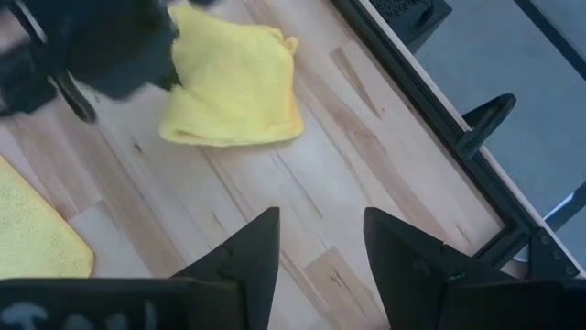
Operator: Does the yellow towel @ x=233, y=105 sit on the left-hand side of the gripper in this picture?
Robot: Yes
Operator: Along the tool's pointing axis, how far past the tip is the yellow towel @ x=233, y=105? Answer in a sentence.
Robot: The fingertips would come level with the yellow towel @ x=233, y=105 after a forward move of 23.2 cm.
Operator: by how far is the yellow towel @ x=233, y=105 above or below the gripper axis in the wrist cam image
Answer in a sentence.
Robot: In the gripper's frame, the yellow towel @ x=233, y=105 sits relative to its pointing line, up or down, at 0.4 cm up.
